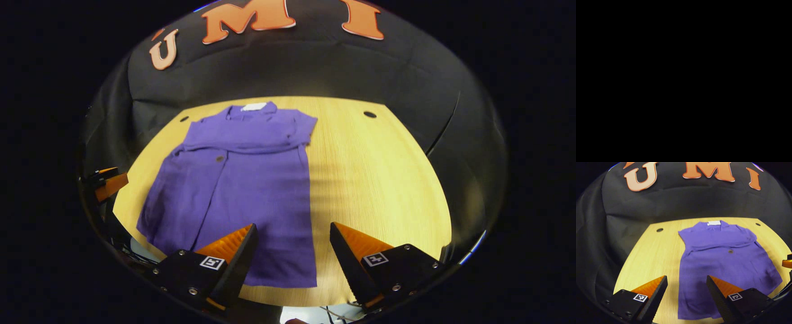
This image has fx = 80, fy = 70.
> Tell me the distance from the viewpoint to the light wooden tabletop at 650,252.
42.2 cm
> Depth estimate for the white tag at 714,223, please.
57.2 cm
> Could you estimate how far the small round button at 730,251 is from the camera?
33.2 cm
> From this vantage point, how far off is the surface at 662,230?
60.4 cm
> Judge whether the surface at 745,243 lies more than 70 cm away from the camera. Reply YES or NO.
NO
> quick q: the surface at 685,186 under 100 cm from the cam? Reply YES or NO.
YES
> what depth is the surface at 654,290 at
8.8 cm
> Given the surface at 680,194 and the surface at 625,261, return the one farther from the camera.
the surface at 625,261
